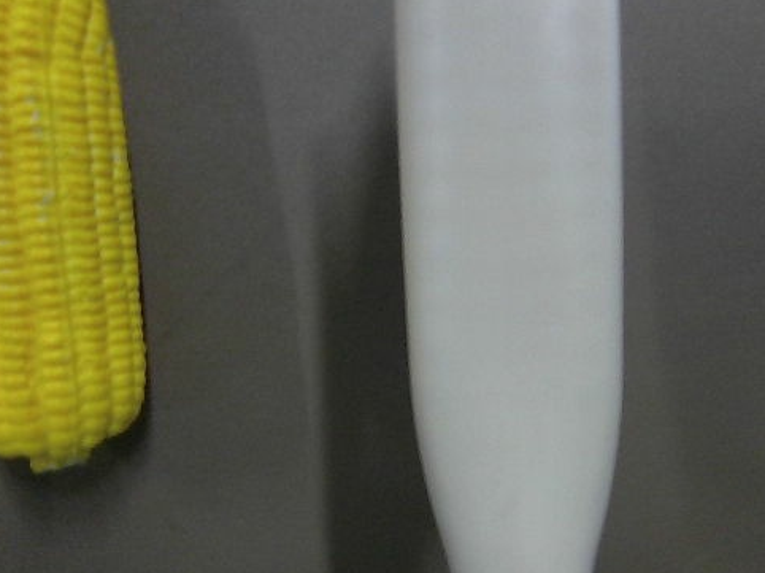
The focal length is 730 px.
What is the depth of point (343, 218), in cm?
24.8
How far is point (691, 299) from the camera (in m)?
0.264
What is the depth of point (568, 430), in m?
0.114
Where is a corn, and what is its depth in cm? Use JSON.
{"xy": [45, 211], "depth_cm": 19.5}
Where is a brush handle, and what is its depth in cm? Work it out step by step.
Position in the image: (513, 292)
Edges: (406, 325), (622, 321)
Size in the image = √((622 − 406)² + (325 − 321)²) = 216 px
True size ≈ 3.5 cm
Distance from the camera = focal length × true size ÷ size in the image = 730 × 3.5 ÷ 216 = 11.8 cm
